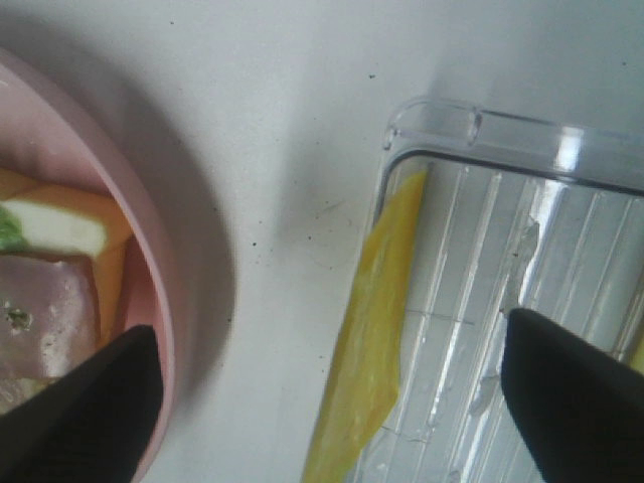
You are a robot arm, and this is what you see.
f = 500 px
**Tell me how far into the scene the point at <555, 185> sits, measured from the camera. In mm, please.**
The distance between the lens and the point at <555, 185> is 169 mm.

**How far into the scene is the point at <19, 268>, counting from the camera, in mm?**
Along the camera's viewing axis, the point at <19, 268> is 168 mm out.

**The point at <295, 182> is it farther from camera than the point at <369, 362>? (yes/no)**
Yes

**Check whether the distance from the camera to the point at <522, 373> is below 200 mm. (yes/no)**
Yes

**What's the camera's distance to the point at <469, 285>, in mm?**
The camera sees the point at <469, 285> at a depth of 182 mm.

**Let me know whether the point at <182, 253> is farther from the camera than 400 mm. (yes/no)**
No

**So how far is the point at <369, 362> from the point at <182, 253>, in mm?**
A string stretched from the point at <369, 362> to the point at <182, 253> would measure 86 mm.

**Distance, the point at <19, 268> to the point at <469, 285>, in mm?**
The point at <19, 268> and the point at <469, 285> sit about 154 mm from each other.

